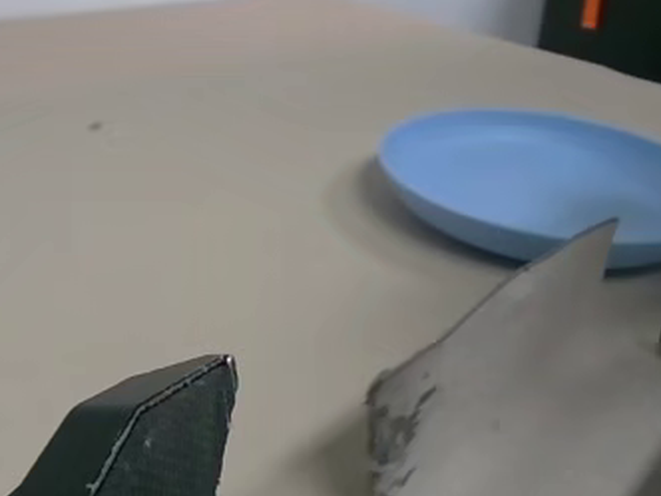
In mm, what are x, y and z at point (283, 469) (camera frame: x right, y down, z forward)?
(-13, 64, 226)

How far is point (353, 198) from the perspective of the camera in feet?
1.333

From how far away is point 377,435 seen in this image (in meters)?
0.171

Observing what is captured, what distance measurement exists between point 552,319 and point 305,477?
0.090m

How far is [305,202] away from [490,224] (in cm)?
10.9

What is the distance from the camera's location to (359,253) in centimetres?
35.3

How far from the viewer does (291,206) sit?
0.395m

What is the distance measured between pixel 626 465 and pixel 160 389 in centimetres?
17.6

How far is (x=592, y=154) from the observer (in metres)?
0.451

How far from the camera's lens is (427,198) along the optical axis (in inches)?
13.56

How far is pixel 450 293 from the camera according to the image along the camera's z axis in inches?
12.90

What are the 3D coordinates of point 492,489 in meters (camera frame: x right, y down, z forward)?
(0.044, 0.066, 0.205)

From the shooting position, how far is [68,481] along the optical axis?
0.222ft

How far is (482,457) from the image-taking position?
8.45 inches

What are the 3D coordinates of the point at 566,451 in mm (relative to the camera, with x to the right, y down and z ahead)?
(69, 60, 221)

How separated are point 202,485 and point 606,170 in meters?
0.392

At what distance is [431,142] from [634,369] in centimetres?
20.9
